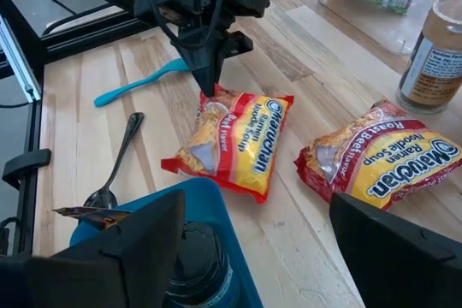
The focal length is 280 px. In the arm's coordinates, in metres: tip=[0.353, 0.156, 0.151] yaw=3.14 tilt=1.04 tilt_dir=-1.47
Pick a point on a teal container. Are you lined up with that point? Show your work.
Teal container: at (207, 199)
Where the gripper would land, going straight down: (276, 294)
Offset right in the image ~ -0.052 m
Offset up in the image ~ 0.067 m
Image right, in the arm's axes = (cos(yaw), sin(yaw)) = (cos(3.14), sin(3.14)) = (-1.000, 0.002)
Image up, in the arm's axes = (-sin(yaw), cos(yaw)) = (-0.002, -1.000)
Move = offset right * image right + offset up * image up = -0.052 * (-1.000, 0.002) + 0.067 * (-0.002, -1.000) = (0.052, -0.067) m
New position = tip + move = (0.353, 0.156) + (0.052, -0.067) = (0.405, 0.089) m
Distance to move = sqrt(0.052**2 + (-0.067)**2) = 0.085 m
Lined up (within 0.02 m)? 0.085 >= 0.02, so no
